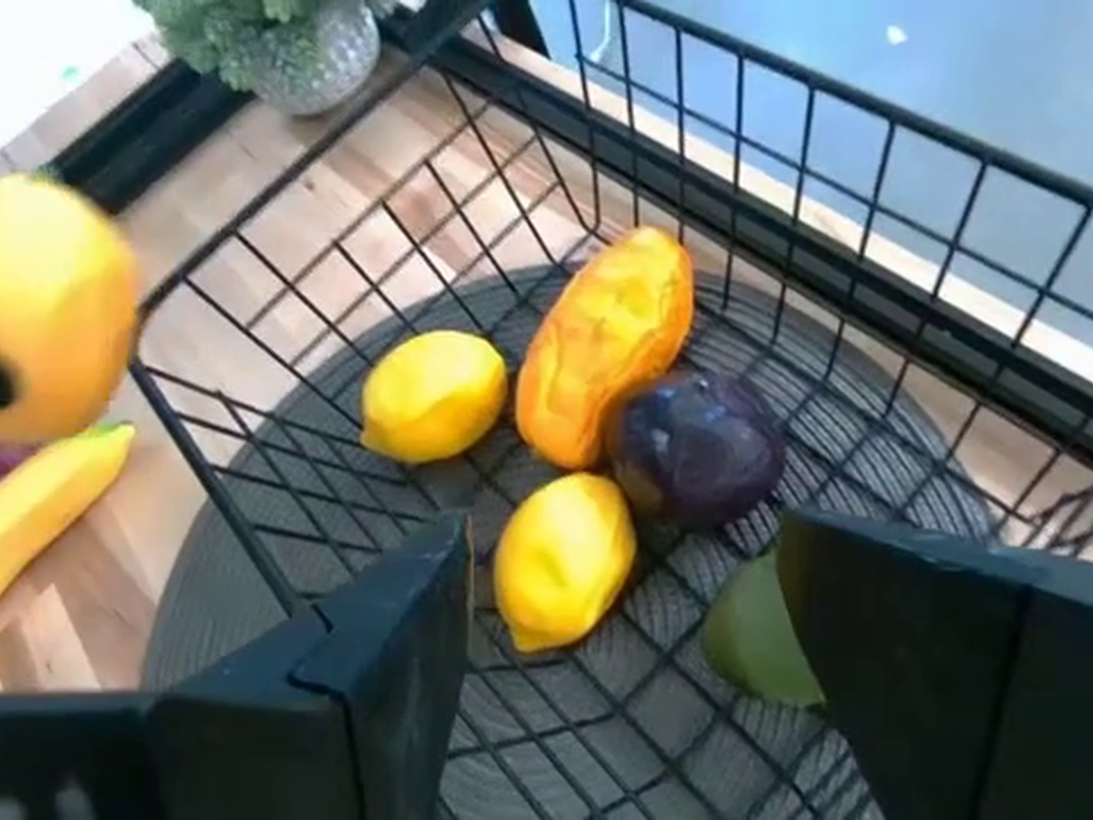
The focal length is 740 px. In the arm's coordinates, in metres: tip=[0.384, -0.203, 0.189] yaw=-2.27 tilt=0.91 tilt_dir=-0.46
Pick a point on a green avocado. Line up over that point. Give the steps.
Green avocado: pixel (752, 645)
Going straight down, the gripper lands at: (746, 712)
Offset right in the image: about 0.008 m
Offset up in the image: about 0.014 m
Image right, in the arm's axes = (cos(yaw), sin(yaw)) = (cos(-2.27), sin(-2.27)) = (-0.644, -0.765)
Image up, in the arm's axes = (-sin(yaw), cos(yaw)) = (0.765, -0.644)
Move = offset right * image right + offset up * image up = 0.008 * (-0.644, -0.765) + 0.014 * (0.765, -0.644) = (0.006, -0.015) m
New position = tip + move = (0.384, -0.203) + (0.006, -0.015) = (0.390, -0.218) m
Distance to move = sqrt(0.006^2 + (-0.015)^2) = 0.016 m
Lined up to begin with (within 0.02 m)? 0.016 < 0.02, so yes
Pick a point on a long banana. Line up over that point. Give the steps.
Long banana: pixel (23, 513)
Going straight down, the gripper lands at: (746, 712)
Offset right in the image: about -0.346 m
Offset up in the image: about 0.101 m
Image right, in the arm's axes = (cos(yaw), sin(yaw)) = (cos(-2.27), sin(-2.27)) = (-0.644, -0.765)
Image up, in the arm's axes = (-sin(yaw), cos(yaw)) = (0.765, -0.644)
Move = offset right * image right + offset up * image up = -0.346 * (-0.644, -0.765) + 0.101 * (0.765, -0.644) = (0.300, 0.200) m
New position = tip + move = (0.384, -0.203) + (0.300, 0.200) = (0.684, -0.003) m
Distance to move = sqrt(0.300^2 + 0.200^2) = 0.361 m
Lined up to begin with (within 0.02 m)? 0.361 >= 0.02, so no
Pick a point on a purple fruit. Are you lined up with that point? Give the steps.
Purple fruit: pixel (695, 443)
Going straight down, the gripper lands at: (746, 712)
Offset right in the image: about -0.002 m
Offset up in the image: about 0.082 m
Image right, in the arm's axes = (cos(yaw), sin(yaw)) = (cos(-2.27), sin(-2.27)) = (-0.644, -0.765)
Image up, in the arm's axes = (-sin(yaw), cos(yaw)) = (0.765, -0.644)
Move = offset right * image right + offset up * image up = -0.002 * (-0.644, -0.765) + 0.082 * (0.765, -0.644) = (0.064, -0.051) m
New position = tip + move = (0.384, -0.203) + (0.064, -0.051) = (0.448, -0.254) m
Distance to move = sqrt(0.064^2 + (-0.051)^2) = 0.082 m
Lined up (within 0.02 m)? 0.082 >= 0.02, so no
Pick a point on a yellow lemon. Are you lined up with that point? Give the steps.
Yellow lemon: pixel (438, 379)
Going straight down, the gripper lands at: (746, 712)
Offset right in the image: about -0.111 m
Offset up in the image: about 0.133 m
Image right, in the arm's axes = (cos(yaw), sin(yaw)) = (cos(-2.27), sin(-2.27)) = (-0.644, -0.765)
Image up, in the arm's axes = (-sin(yaw), cos(yaw)) = (0.765, -0.644)
Move = offset right * image right + offset up * image up = -0.111 * (-0.644, -0.765) + 0.133 * (0.765, -0.644) = (0.173, -0.001) m
New position = tip + move = (0.384, -0.203) + (0.173, -0.001) = (0.557, -0.204) m
Distance to move = sqrt(0.173^2 + (-0.001)^2) = 0.173 m
Lined up (within 0.02 m)? 0.173 >= 0.02, so no
